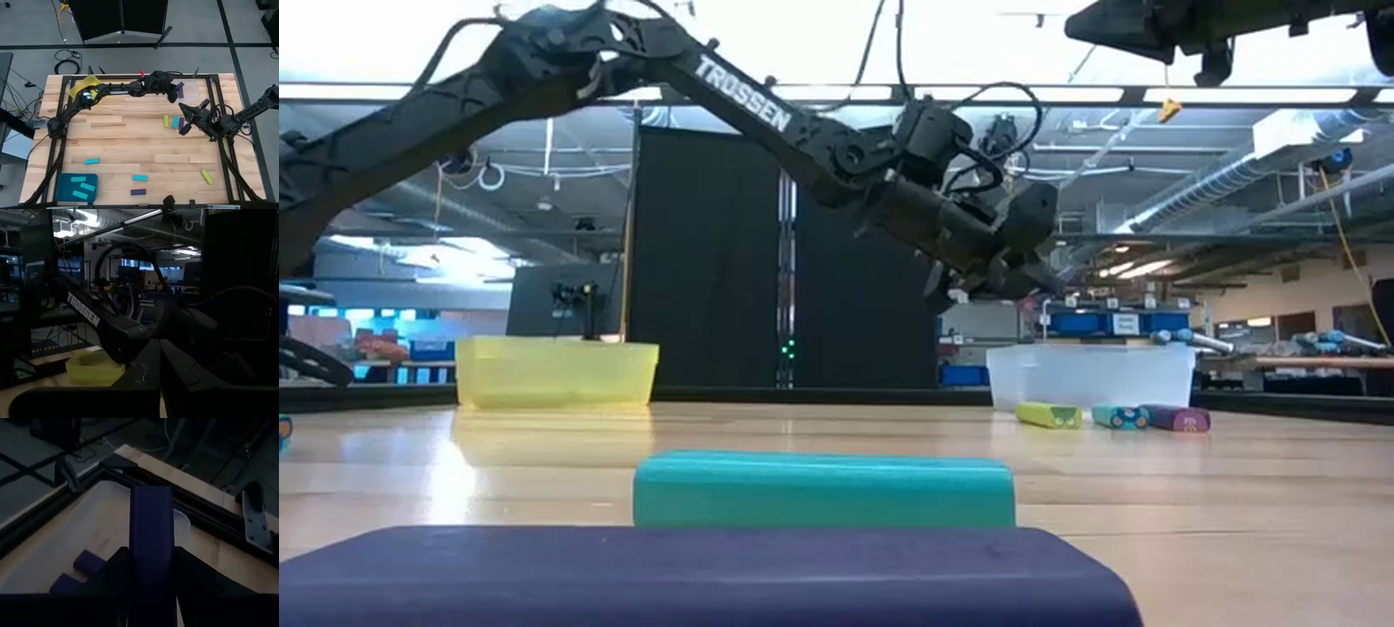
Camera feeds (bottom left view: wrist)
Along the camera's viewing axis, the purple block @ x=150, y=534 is 9.3 cm out.
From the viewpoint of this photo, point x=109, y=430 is 249.5 cm away.
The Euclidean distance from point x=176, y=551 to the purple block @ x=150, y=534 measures 1.7 cm.
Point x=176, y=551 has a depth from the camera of 9.8 cm.
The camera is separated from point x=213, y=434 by 235.4 cm.
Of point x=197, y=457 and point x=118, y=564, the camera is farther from point x=197, y=457.
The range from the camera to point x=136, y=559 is 9.1 cm.
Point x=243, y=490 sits 45.3 cm from the camera.
